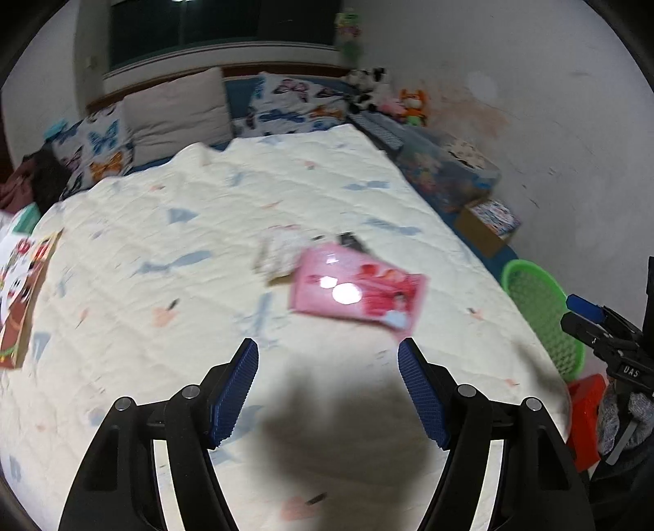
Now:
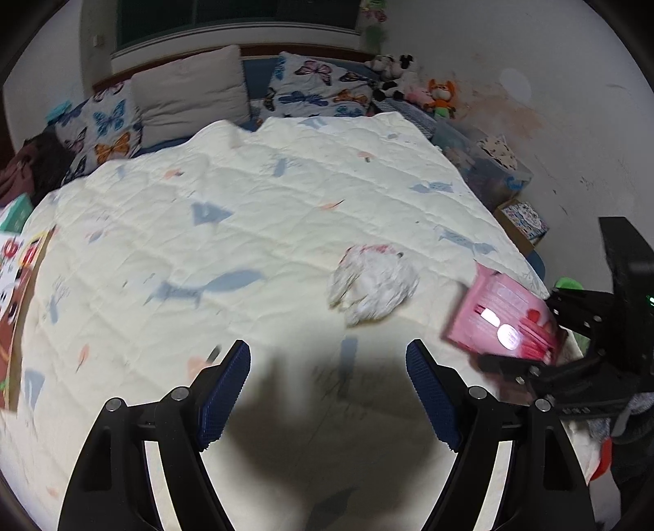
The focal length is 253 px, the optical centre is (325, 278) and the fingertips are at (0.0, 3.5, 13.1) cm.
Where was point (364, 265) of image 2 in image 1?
[273, 237]
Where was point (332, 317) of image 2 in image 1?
[255, 279]
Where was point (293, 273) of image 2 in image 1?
[233, 251]
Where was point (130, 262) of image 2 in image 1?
[122, 251]
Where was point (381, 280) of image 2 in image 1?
[281, 246]
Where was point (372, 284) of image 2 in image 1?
[273, 249]
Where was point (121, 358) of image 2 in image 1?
[111, 313]
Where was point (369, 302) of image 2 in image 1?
[272, 262]
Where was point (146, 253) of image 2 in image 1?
[134, 244]
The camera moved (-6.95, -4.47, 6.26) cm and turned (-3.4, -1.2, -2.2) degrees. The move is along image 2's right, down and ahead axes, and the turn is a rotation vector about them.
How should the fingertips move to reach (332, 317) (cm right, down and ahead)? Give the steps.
Match in image 1: (255, 279)
Lens distortion: small
Corrected for the turn = (255, 279) rotated by (3.4, 1.2, 2.2) degrees = (261, 261)
Parallax in x = 261 − 332 = -71 px
Pixels from centre = 261 − 325 = -64 px
Depth = (focal length × move right − pixels from centre × move ahead) ÷ parallax = (253 × (-6.95) − (-64) × 6.26) ÷ (-71) = (-1758.35 − (-400.64)) ÷ (-71) = -1357.71 ÷ (-71) = 19.1 cm
Right of the camera = (x − centre x) × depth ÷ focal length = (332 − 325) × 19.1 ÷ 253 = 0.5 cm
Down from the camera = (y − centre y) × depth ÷ focal length = (317 − 278) × 19.1 ÷ 253 = 2.9 cm
From the fingertips = (right, down, depth) − fingertips = (0.5, 2.9, 19.1) − (0.0, 3.5, 13.1) = (0.5, -0.6, 6.0) cm
Would the fingertips close on that exact spot? no
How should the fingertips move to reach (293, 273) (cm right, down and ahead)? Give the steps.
Match in image 1: (233, 251)
Lens distortion: too large to triangulate
Depth by eye ≈ 20.5 cm
Right of the camera = (x − centre x) × depth ÷ focal length = (293 − 325) × 20.5 ÷ 253 = -2.6 cm
Down from the camera = (y − centre y) × depth ÷ focal length = (273 − 278) × 20.5 ÷ 253 = -0.4 cm
From the fingertips = (right, down, depth) − fingertips = (-2.6, -0.4, 20.5) − (0.0, 3.5, 13.1) = (-2.6, -3.9, 7.4) cm
Would the fingertips close on that exact spot? no
